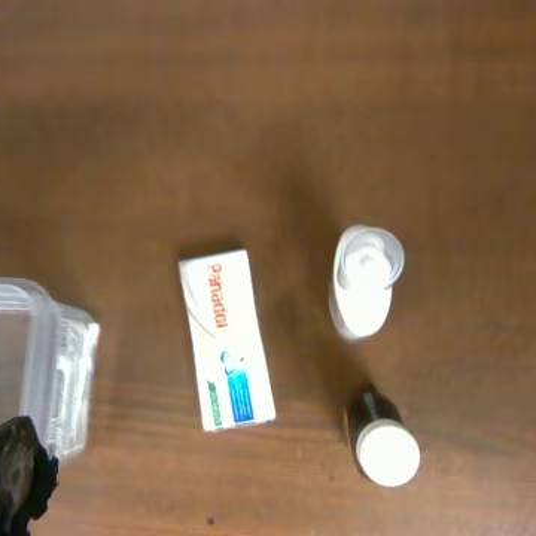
Operator: what's the forward distance to the white box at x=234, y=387 from the fingertips along the approach axis
[A] 0.197 meters
[B] 0.112 meters
Robot: A
Operator: Tell me whether the white box is left or right of the end effector.
[A] right
[B] left
Robot: B
